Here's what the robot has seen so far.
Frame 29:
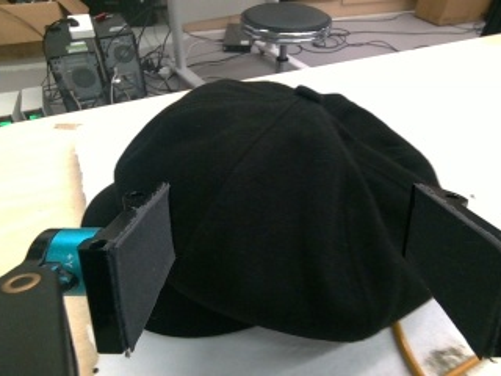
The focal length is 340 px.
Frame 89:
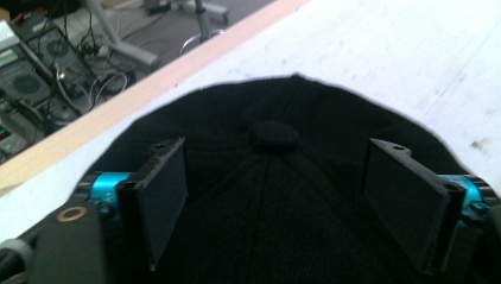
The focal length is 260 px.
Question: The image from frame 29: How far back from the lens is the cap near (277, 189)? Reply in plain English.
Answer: It's about 17cm away.

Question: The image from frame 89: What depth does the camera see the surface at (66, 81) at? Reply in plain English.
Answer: 120cm, roughly.

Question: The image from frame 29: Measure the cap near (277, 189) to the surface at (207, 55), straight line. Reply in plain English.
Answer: It comes to 212cm.

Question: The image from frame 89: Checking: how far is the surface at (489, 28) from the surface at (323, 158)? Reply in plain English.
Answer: Estimated: 26cm.

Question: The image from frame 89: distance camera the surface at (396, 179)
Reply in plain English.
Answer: It's 8cm away.

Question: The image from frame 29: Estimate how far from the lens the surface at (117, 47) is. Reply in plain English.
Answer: 144cm or so.

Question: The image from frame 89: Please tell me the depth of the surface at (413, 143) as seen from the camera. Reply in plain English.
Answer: Roughly 18cm from the viewpoint.

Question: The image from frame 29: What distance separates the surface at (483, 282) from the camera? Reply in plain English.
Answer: 7cm or so.

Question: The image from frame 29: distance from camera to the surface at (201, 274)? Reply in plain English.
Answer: Around 16cm.

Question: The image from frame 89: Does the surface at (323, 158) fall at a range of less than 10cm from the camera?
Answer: no

